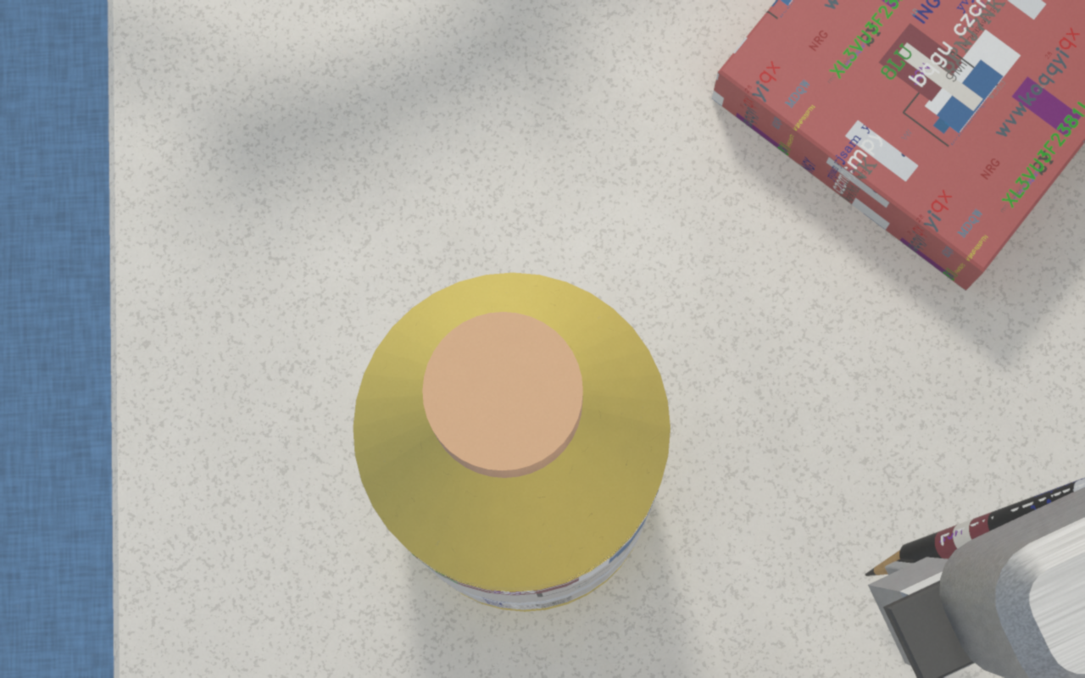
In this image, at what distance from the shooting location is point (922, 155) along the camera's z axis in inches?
21.25

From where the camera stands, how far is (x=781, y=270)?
56.2 centimetres

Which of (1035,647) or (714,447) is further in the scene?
(714,447)

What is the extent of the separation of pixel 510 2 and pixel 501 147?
43 mm

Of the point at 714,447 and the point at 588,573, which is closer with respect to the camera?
the point at 588,573

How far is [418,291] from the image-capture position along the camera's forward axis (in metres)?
0.563

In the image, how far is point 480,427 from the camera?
378mm

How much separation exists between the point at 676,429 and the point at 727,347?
0.088ft

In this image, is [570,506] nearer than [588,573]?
Yes

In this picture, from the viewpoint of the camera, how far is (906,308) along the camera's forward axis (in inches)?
22.03

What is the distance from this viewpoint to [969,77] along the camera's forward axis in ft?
1.783

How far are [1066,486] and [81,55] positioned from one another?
1.070 m

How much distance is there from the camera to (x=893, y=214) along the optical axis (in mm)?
546

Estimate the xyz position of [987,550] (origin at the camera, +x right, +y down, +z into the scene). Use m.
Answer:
(0.072, 0.034, 0.327)

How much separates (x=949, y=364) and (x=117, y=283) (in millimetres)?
231

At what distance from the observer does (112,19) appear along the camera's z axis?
1.897 ft

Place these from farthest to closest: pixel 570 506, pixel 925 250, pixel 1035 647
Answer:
pixel 925 250, pixel 570 506, pixel 1035 647

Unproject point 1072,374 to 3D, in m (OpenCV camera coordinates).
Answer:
(0.145, 0.010, 0.556)

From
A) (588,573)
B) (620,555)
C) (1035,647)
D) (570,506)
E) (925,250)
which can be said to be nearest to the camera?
(1035,647)

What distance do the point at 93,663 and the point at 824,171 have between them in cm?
91.4

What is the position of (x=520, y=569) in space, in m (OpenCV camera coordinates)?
(-0.005, 0.048, 0.421)

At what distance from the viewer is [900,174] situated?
21.22 inches

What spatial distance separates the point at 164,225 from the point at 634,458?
0.202m
